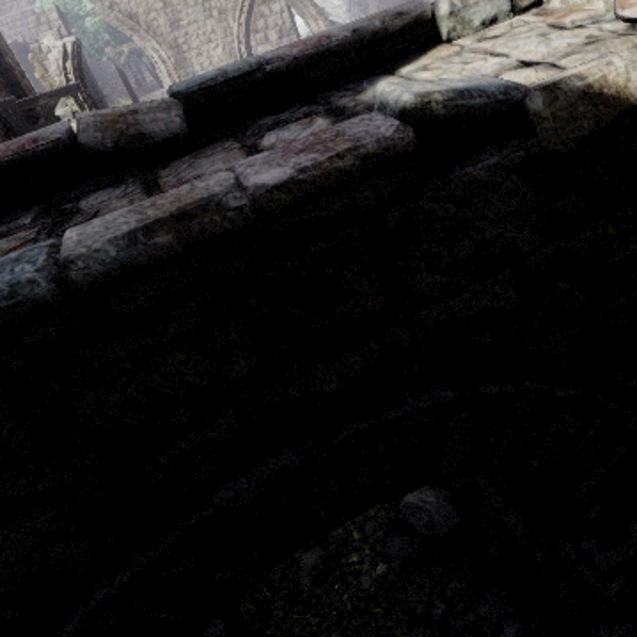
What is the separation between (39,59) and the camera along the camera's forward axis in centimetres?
2898

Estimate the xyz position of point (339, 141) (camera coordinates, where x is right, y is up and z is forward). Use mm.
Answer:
(79, 587, 1837)

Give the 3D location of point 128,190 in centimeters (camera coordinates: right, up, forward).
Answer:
(-90, 64, 294)

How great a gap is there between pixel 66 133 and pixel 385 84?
1945mm

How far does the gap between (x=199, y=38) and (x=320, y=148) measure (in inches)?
865

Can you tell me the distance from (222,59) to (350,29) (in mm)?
20255

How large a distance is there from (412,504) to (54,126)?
15.9ft

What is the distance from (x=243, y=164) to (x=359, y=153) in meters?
0.40

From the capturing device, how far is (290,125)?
9.94 feet

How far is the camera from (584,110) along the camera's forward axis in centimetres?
198

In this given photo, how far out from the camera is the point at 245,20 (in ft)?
68.7

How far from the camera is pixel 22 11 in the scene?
54.4m

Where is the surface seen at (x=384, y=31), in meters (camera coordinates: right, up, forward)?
(0.41, 1.78, 3.33)

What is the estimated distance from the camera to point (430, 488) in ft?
20.7

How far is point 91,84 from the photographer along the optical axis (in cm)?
2965

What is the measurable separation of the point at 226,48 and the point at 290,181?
22161mm

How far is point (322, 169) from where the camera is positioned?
5.84 feet

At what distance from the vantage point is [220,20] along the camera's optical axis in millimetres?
20848
